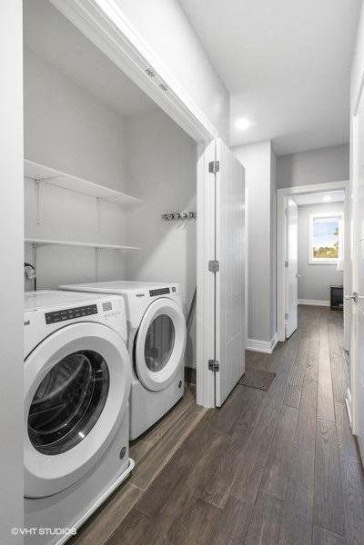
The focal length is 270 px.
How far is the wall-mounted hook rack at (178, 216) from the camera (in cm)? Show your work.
Endpoints: (161, 217), (196, 215)
True size ≈ 32.6 cm
Size in pixels = sqrt((196 - 161)^2 + (217 - 215)^2) = 35 px
Depth = focal length * true size / size in pixels = 270 * 32.6 / 35 = 251.5 cm
